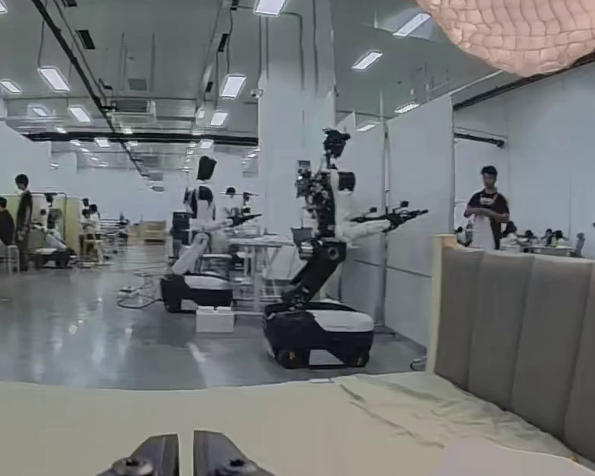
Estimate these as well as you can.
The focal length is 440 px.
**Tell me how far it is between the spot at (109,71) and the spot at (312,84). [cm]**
around 438.0 centimeters

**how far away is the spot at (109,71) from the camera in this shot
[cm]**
around 784.4 centimeters

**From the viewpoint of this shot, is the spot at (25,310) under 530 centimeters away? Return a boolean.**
true

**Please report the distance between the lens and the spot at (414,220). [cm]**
around 323.6 centimeters

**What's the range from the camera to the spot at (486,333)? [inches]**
around 38.7 inches

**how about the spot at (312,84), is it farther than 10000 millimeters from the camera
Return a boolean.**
false

